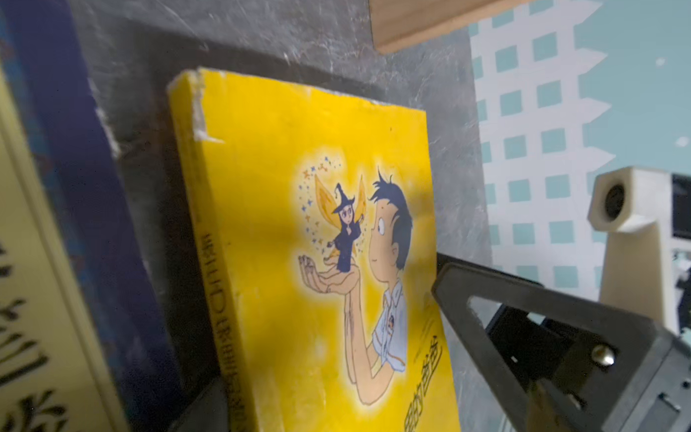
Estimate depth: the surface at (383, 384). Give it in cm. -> It's about 14.7 centimetres away.
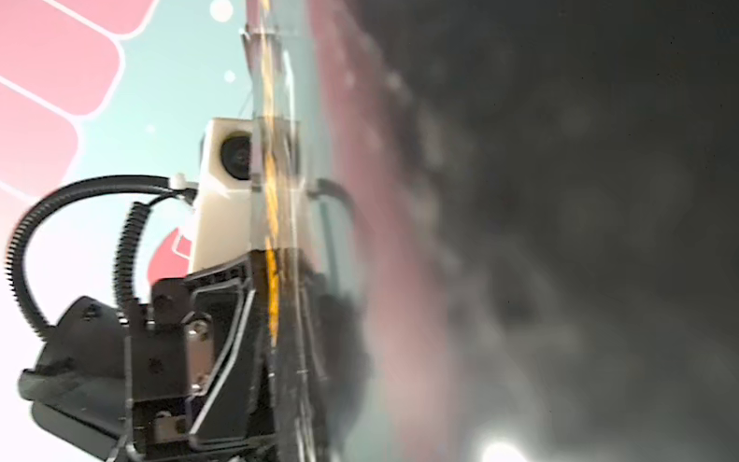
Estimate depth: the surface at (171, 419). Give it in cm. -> It's about 26.2 centimetres away.
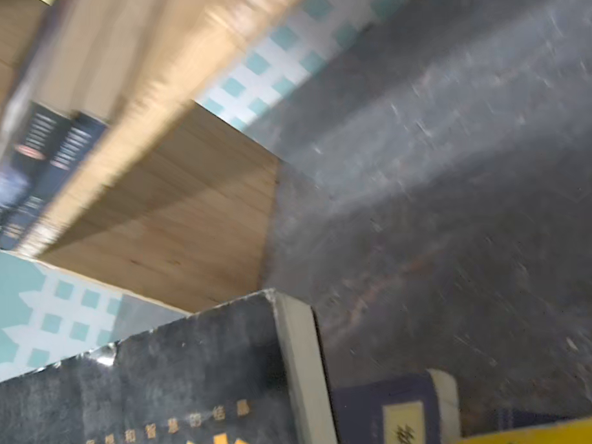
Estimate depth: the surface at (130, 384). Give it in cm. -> It's about 13.5 centimetres away.
